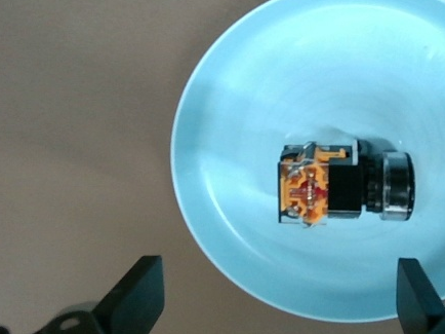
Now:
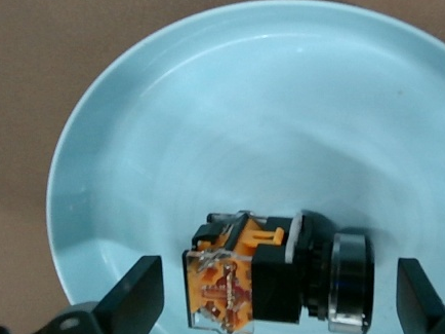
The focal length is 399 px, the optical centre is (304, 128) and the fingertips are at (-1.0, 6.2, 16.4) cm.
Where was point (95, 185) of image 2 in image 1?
[205, 124]
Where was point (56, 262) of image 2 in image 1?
[177, 176]
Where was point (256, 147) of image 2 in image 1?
[322, 91]
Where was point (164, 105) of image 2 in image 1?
[256, 63]
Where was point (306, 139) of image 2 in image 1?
[358, 83]
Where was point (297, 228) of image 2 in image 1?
[356, 146]
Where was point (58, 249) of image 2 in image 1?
[177, 164]
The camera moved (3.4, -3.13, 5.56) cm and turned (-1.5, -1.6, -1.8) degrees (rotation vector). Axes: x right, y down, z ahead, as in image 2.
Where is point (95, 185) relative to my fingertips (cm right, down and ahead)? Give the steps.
Match in image 1: (205, 124)
Lens distortion: small
With the camera's turn undone = (205, 124) rotated by (1.5, 1.6, 1.8) degrees = (217, 111)
Shift in x = 217 - 95 = 122 px
Pixels from centre = 217 - 304 = -87 px
Depth = (focal length * move right - pixels from centre * move ahead) / shift = (399 * 3.4 - (-87) * 5.56) / 122 = (1356.6 - (-483.72)) / 122 = 1840.32 / 122 = 15.1 cm
Right of the camera = (x - centre x) * depth / focal length = (95 - 304) * 15.1 / 399 = -7.9 cm
Down from the camera = (y - centre y) * depth / focal length = (185 - 128) * 15.1 / 399 = 2.2 cm
From the fingertips = (right, down, depth) - fingertips = (-7.9, 2.2, 15.1) - (-1.0, 6.2, 16.4) = (-6.9, -4.0, -1.3) cm
Would the fingertips close on that exact spot? no
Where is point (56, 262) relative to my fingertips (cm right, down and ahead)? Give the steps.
Match in image 1: (177, 176)
Lens distortion: small
With the camera's turn undone = (177, 176) rotated by (1.5, 1.6, 1.8) degrees = (188, 161)
Shift in x = 188 - 56 = 132 px
Pixels from centre = 188 - 304 = -116 px
Depth = (focal length * move right - pixels from centre * move ahead) / shift = (399 * 3.4 - (-116) * 5.56) / 132 = (1356.6 - (-644.96)) / 132 = 2001.56 / 132 = 15.2 cm
Right of the camera ≈ -9.6 cm
Down from the camera ≈ 5.2 cm
From the fingertips = (right, down, depth) - fingertips = (-9.6, 5.2, 15.2) - (-1.0, 6.2, 16.4) = (-8.6, -1.0, -1.2) cm
Would the fingertips close on that exact spot? no
